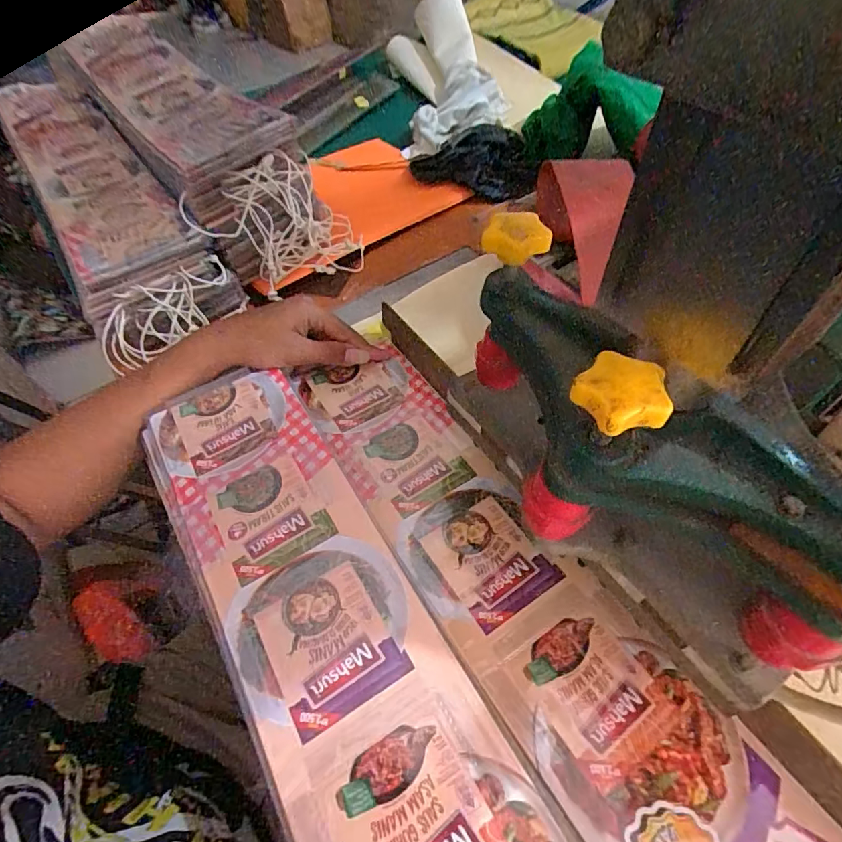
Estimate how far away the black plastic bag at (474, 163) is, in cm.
68.2
